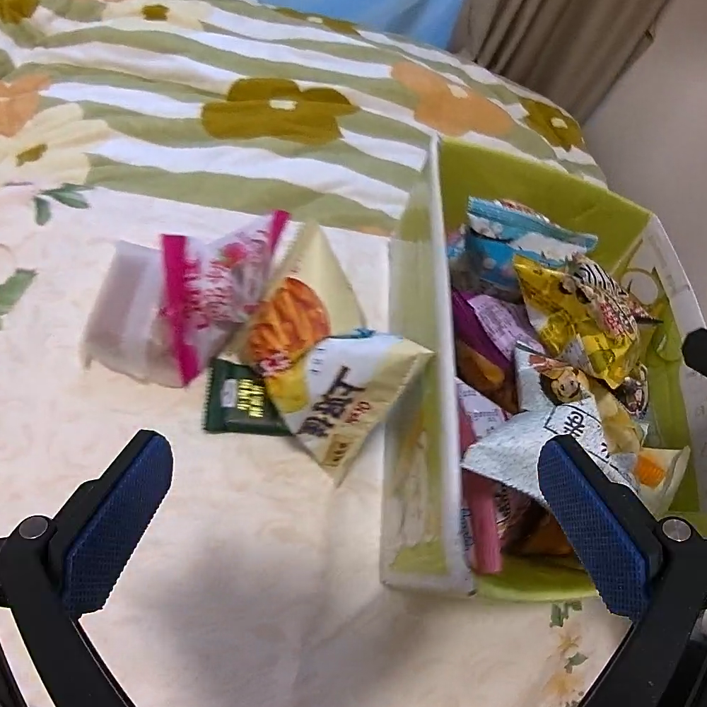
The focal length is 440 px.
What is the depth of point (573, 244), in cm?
31.0
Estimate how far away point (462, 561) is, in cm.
16.0
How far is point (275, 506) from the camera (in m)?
0.26
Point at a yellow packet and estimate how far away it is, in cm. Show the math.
Position in the image: (331, 398)
Edges: (301, 357), (384, 417)
Size in the image = √((384 − 301)² + (417 − 357)²) = 102 px
Physical size ≈ 6.0 cm
Distance = focal length × physical size / size in the image = 440 × 6.0 / 102 = 25.9 cm
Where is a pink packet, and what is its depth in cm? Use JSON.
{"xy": [214, 283], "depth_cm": 26.9}
